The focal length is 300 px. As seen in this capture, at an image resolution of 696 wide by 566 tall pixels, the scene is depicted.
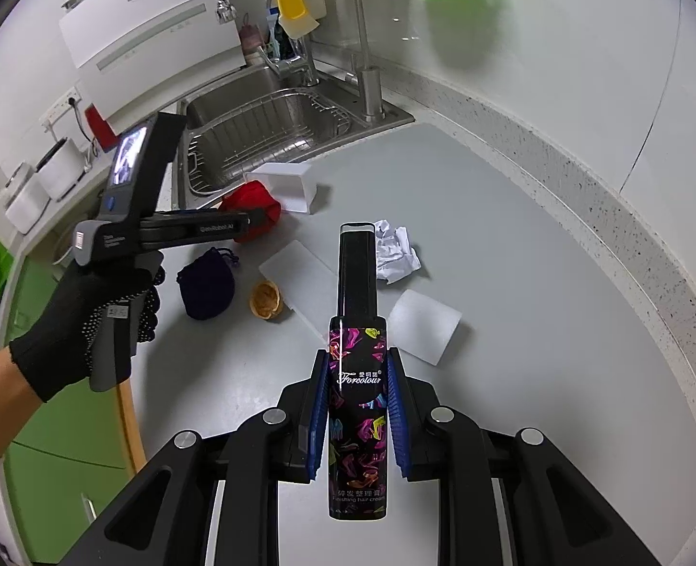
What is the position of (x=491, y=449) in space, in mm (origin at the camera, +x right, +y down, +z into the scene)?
(37, 44, 62)

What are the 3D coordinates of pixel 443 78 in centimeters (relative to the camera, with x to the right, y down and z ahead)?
(14.7, -32.3, 36.5)

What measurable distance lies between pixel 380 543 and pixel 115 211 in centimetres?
29.5

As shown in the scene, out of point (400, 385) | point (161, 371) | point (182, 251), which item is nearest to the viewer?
point (400, 385)

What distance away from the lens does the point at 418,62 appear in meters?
0.392

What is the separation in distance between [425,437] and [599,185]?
33.1cm

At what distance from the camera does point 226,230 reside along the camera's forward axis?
0.679 ft

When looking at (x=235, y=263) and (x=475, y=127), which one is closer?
(x=235, y=263)

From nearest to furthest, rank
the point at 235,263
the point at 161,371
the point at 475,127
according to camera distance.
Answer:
the point at 161,371, the point at 235,263, the point at 475,127

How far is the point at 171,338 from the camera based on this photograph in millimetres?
262

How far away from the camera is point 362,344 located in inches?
4.18

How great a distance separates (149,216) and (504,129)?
40.5 centimetres

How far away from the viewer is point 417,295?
0.208m

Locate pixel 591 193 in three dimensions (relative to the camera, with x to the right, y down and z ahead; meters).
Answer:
(0.271, -0.102, 0.236)

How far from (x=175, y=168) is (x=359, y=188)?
0.367 m

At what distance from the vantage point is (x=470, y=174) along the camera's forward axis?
1.072 ft

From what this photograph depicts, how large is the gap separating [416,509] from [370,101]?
510 mm

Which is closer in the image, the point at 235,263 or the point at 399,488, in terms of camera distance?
the point at 399,488

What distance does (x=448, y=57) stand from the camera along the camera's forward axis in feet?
1.074

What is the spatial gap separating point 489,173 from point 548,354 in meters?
0.234

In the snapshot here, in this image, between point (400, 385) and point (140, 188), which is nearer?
point (400, 385)

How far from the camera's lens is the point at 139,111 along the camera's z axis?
0.710m

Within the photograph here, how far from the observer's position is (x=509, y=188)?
1.004 feet
